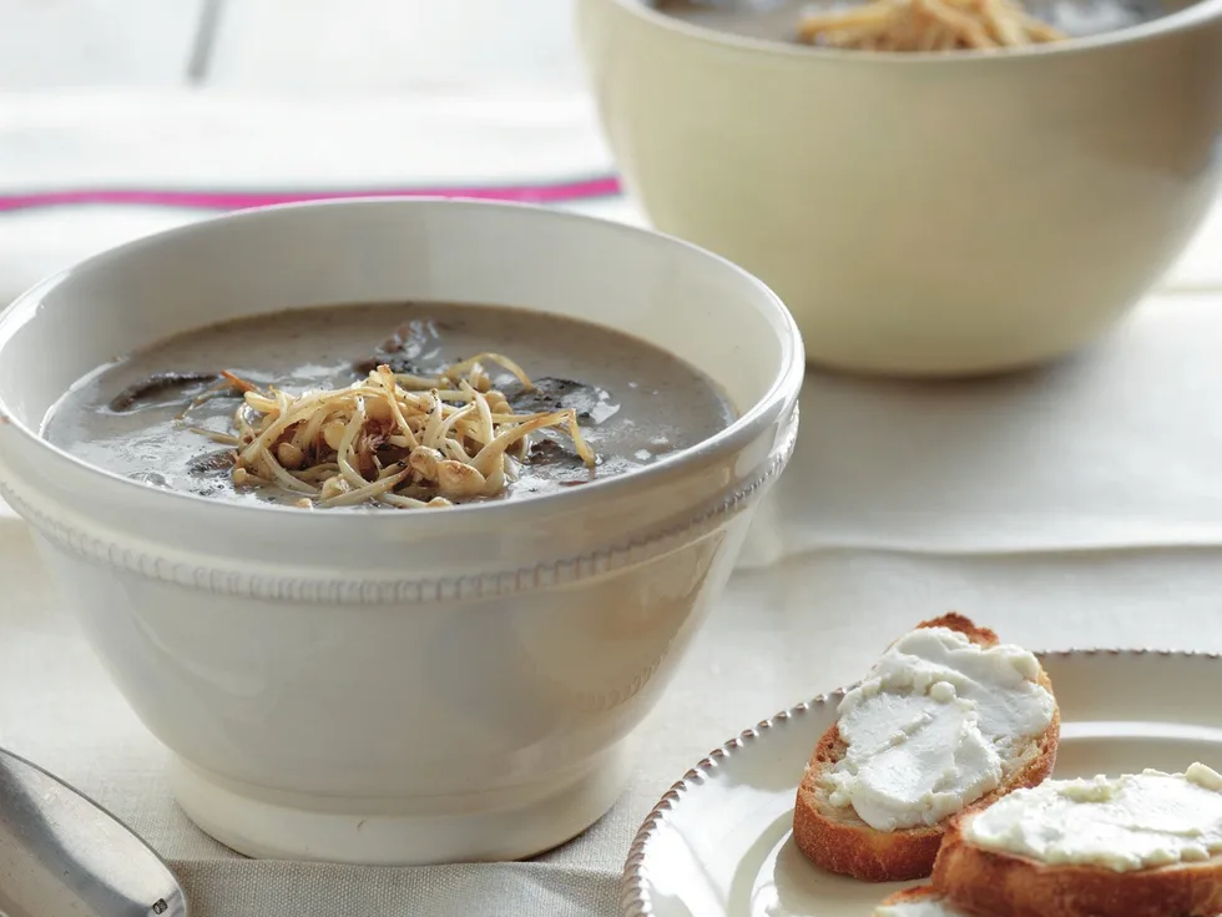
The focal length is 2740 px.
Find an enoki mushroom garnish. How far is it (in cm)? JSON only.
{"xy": [390, 439], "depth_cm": 45.4}
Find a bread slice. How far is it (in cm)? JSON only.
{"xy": [903, 844], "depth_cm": 43.3}
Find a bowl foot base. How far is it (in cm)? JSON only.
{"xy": [399, 817], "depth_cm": 45.6}
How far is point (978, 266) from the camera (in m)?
0.61
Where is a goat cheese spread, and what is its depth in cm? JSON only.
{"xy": [934, 727], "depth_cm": 44.9}
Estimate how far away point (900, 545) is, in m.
0.57
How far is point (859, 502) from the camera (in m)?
0.59
